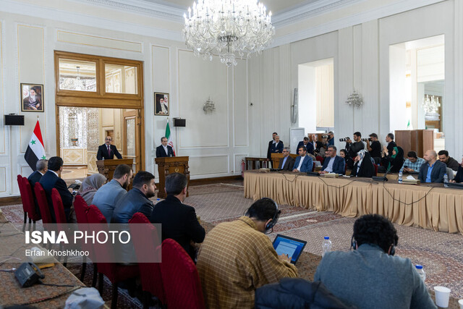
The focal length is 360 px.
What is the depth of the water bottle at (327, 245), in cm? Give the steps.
Edge pixels: (324, 236), (323, 255)
True size parallel to the image plane ≈ 14.5 cm
Size in pixels = √((324 − 323)² + (255 − 236)²) = 19 px
Distance = focal length × true size / size in pixels = 360 × 14.5 / 19 = 274.7 cm
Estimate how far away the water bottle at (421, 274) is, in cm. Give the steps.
Edge pixels: (416, 264), (424, 281)
True size parallel to the image plane ≈ 11.0 cm
Size in pixels = √((424 − 416)² + (281 − 264)²) = 19 px
Distance = focal length × true size / size in pixels = 360 × 11.0 / 19 = 208.4 cm
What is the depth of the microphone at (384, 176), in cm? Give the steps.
Edge pixels: (372, 179), (390, 168)
True size parallel to the image plane ≈ 35.6 cm
Size in pixels = √((390 − 372)² + (179 − 168)²) = 21 px
Distance = focal length × true size / size in pixels = 360 × 35.6 / 21 = 610.3 cm
